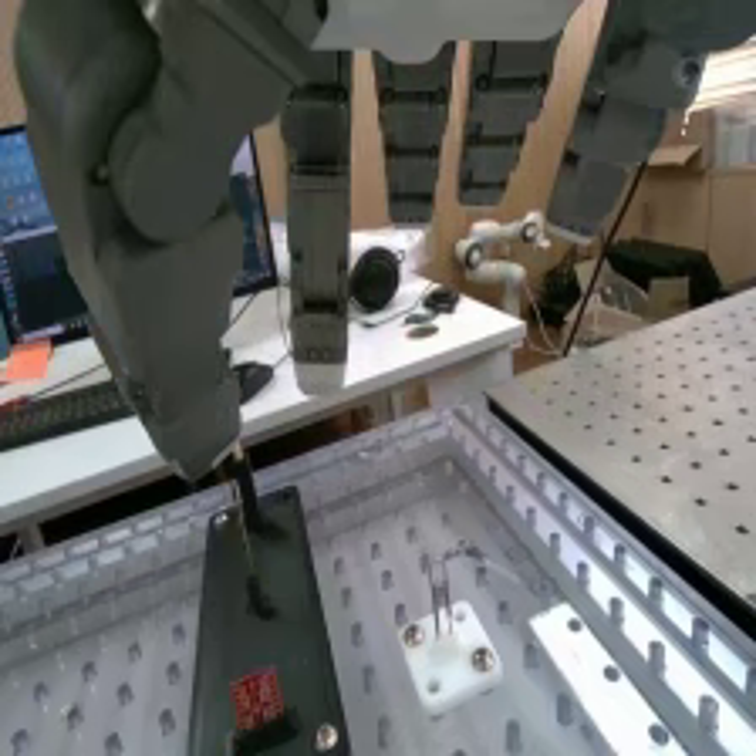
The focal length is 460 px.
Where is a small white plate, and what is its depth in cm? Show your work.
Pixel: (453, 676)
Edges: (411, 674), (486, 636)
Apparent size = √((486 − 411)² + (674 − 636)²) = 84 px
Actual size ≈ 3.9 cm
Depth = focal length × actual size ÷ apparent size = 460 × 3.9 ÷ 84 = 21.4 cm
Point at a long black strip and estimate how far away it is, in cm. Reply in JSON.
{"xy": [258, 609], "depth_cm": 26.4}
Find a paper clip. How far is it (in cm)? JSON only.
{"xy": [443, 595], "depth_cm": 25.7}
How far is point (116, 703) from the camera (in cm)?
24.0
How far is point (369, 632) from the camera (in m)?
0.246
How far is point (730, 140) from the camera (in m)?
2.406
